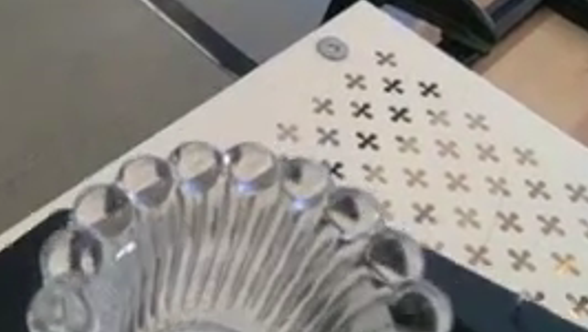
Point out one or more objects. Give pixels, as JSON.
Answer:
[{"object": "clear glass candle stick holder", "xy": [237, 315]}]

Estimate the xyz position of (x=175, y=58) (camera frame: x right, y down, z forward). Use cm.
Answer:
(-27.9, -25.2, 165.3)

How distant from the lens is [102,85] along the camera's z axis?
1552 mm

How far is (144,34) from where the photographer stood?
66.25 inches

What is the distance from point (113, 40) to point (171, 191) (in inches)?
64.53

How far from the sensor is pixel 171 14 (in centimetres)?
174.2

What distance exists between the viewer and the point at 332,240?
0.089m

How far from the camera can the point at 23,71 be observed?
151.9cm

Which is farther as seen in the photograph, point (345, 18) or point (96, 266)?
point (345, 18)

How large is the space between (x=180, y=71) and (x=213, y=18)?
0.214m

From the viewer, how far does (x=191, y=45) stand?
5.548ft

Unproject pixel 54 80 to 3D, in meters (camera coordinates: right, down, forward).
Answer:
(-0.533, -0.189, 1.522)

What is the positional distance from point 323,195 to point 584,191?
15.5cm

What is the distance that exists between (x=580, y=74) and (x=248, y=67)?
1.232 m

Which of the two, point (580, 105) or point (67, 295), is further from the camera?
point (580, 105)

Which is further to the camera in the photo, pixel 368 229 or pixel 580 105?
pixel 580 105

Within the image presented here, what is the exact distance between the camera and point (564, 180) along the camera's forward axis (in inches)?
8.87

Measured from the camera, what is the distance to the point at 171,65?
1.634 metres
